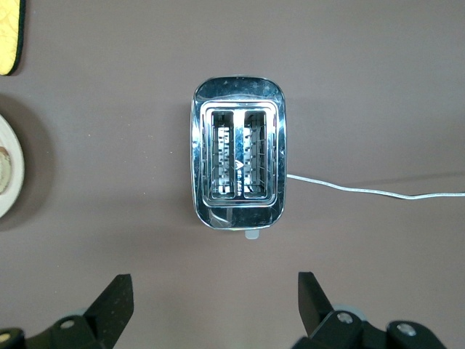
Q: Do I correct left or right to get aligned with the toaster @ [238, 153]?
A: I'd say right.
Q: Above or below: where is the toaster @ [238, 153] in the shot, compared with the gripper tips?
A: The toaster @ [238, 153] appears above the gripper tips in the shot.
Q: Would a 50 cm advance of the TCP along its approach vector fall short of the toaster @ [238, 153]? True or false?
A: false
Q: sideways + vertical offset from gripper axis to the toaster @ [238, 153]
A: It's 2.0 cm right and 6.2 cm up in the gripper's frame.
